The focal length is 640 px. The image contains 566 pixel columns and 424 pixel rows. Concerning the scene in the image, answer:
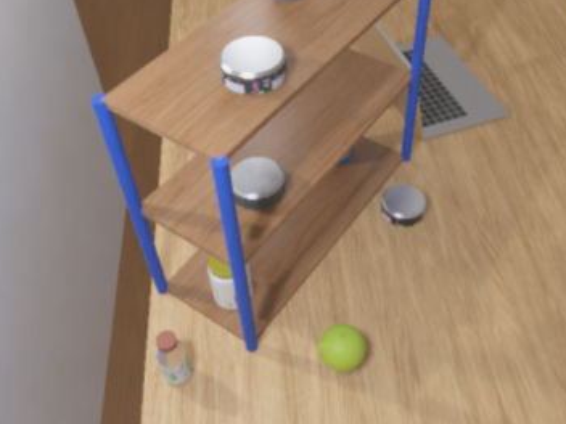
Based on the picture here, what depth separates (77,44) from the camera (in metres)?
1.949

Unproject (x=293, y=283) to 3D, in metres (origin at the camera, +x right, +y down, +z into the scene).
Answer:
(0.019, 0.124, 1.131)

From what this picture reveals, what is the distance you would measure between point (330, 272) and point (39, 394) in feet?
2.428

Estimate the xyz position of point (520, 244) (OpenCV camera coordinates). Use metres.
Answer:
(0.438, 0.061, 1.169)

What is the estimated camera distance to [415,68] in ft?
3.723

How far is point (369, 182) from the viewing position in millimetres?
1274

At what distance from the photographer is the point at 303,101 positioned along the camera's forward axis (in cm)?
112.0

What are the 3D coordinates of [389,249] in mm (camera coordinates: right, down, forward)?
(197, 69, 1178)

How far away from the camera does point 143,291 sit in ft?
7.110

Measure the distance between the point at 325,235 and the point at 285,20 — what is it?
0.431 m

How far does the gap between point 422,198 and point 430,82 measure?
0.383 metres

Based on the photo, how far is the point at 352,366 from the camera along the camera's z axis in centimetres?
99.8

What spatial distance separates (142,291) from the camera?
2167 millimetres

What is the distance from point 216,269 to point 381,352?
0.299 metres

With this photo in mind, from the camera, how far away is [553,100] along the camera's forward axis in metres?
1.421

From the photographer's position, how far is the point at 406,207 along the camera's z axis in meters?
1.195
